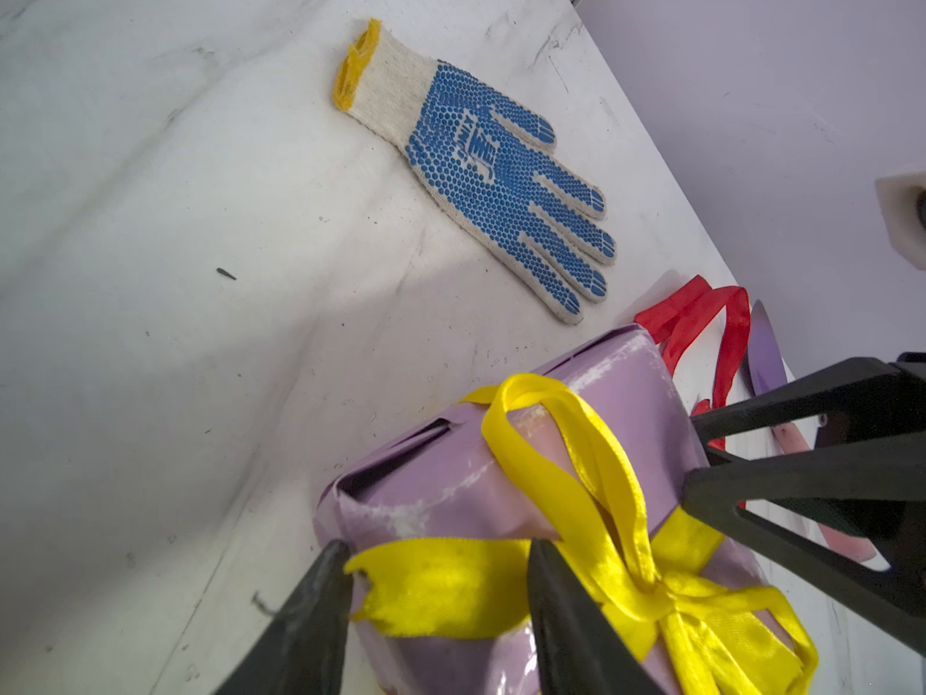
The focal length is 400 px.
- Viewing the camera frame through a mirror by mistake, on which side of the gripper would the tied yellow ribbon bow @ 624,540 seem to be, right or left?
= left
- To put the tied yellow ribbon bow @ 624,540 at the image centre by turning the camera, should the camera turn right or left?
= right
